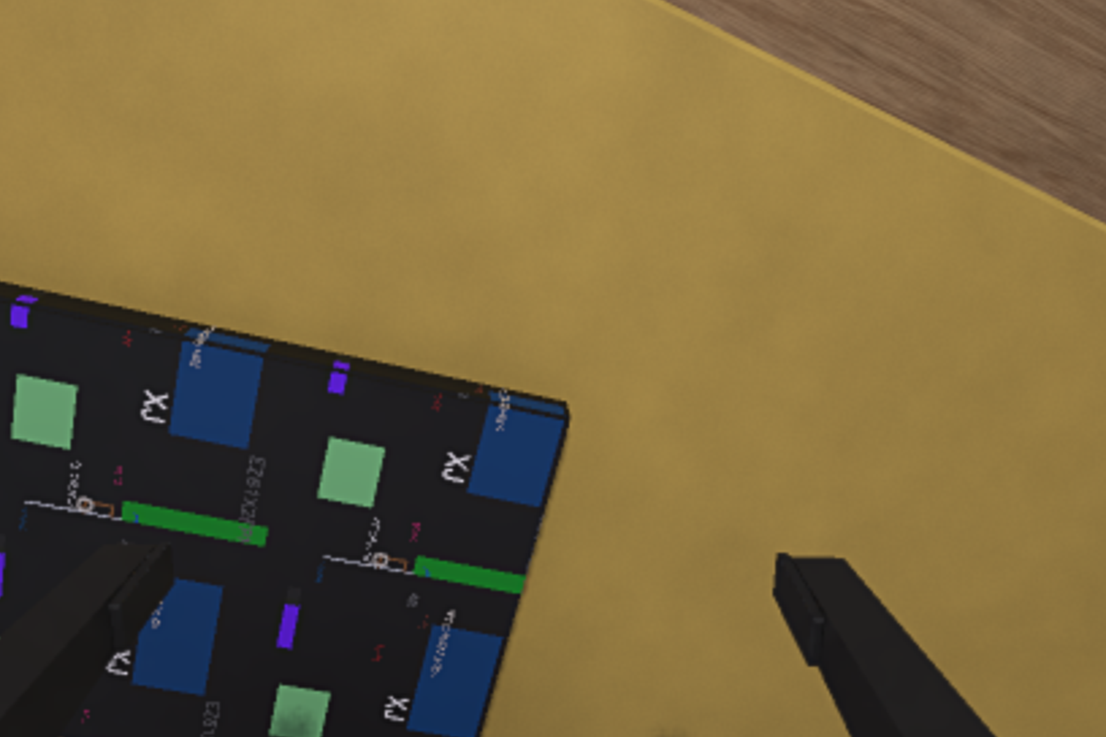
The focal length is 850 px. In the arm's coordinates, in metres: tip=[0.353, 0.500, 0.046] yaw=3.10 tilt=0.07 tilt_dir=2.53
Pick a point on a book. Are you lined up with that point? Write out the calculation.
Book: pixel (204, 445)
Where the gripper would land: (472, 317)
Offset right in the image ≈ -0.068 m
Offset up in the image ≈ -0.030 m
Image right, in the arm's axes = (cos(yaw), sin(yaw)) = (cos(3.10), sin(3.10)) = (-0.999, 0.042)
Image up, in the arm's axes = (-sin(yaw), cos(yaw)) = (-0.042, -0.999)
Move = offset right · image right + offset up · image up = -0.068 · (-0.999, 0.042) + (-0.030) · (-0.042, -0.999) = (0.069, 0.027) m
Target = tip + move = (0.353, 0.500) + (0.069, 0.027) = (0.422, 0.527) m
Distance to move = √(0.069² + 0.027²) = 0.074 m
Lined up (within 0.02 m)? 0.074 ≥ 0.02, so no
